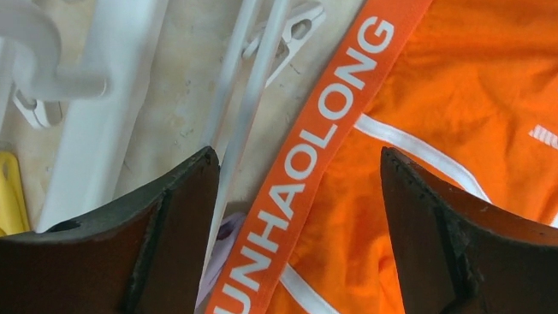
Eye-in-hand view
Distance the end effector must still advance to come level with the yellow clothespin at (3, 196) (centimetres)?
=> 0.7 centimetres
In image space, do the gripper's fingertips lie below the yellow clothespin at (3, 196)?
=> no
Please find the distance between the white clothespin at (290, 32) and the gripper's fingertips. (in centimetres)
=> 7.8 centimetres
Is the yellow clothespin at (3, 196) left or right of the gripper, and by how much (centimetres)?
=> 15.5 centimetres left
